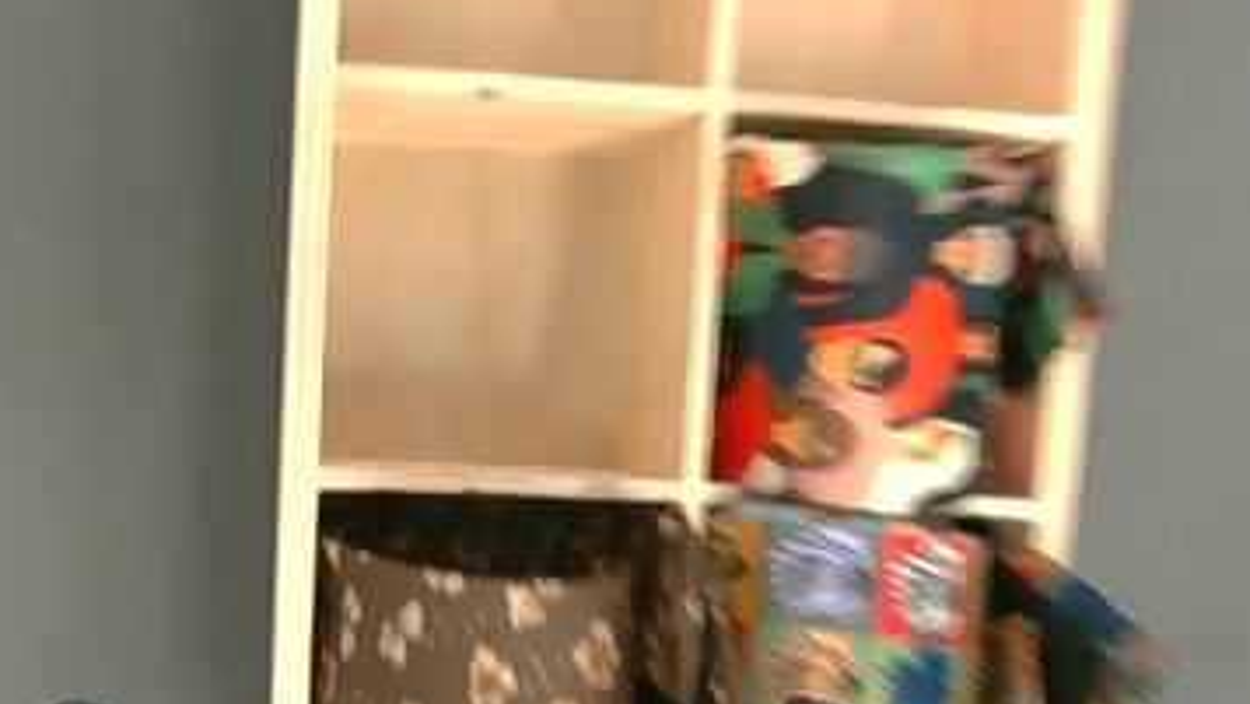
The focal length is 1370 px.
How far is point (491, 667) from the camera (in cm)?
24.3
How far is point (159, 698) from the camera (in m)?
0.308
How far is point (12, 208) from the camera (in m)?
0.288
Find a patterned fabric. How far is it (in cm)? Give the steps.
Location: (908, 285)
Edges: (899, 514), (916, 146)
Size in the image = √((916 - 899)² + (514 - 146)²) = 368 px
Real size ≈ 6.5 cm
Depth = focal length × real size / size in the image = 1370 × 6.5 / 368 = 24.2 cm
